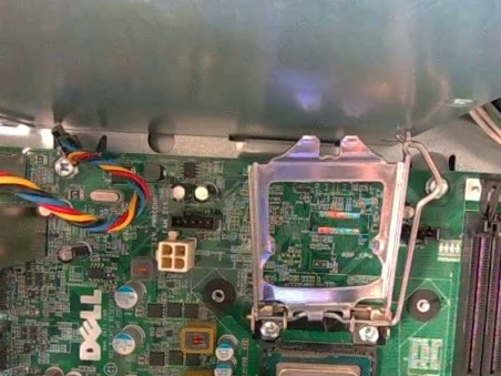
Let's figure out how wide the white connector at (175, 252) is. Report lengths in centimetres. Format: JSON
=> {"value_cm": 1.2}
What's the distance from my viewpoint to the white connector at (175, 252)? Report lengths in centimetres. Format: JSON
=> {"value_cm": 14.8}
The green motherboard is how far from the camera? Report lengths in centimetres. Format: JSON
=> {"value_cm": 16.0}
